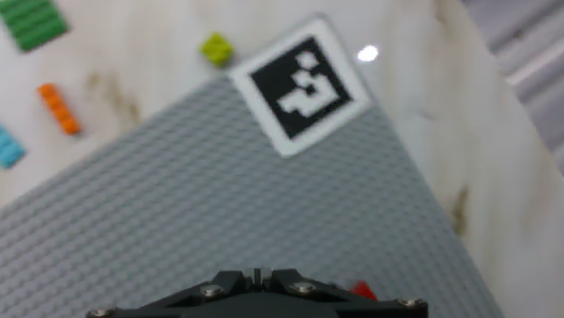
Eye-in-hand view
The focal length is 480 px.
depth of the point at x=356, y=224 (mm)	322
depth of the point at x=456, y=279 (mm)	336
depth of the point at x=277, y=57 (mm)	305
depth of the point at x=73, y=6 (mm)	286
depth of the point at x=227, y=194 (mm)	307
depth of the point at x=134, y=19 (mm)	292
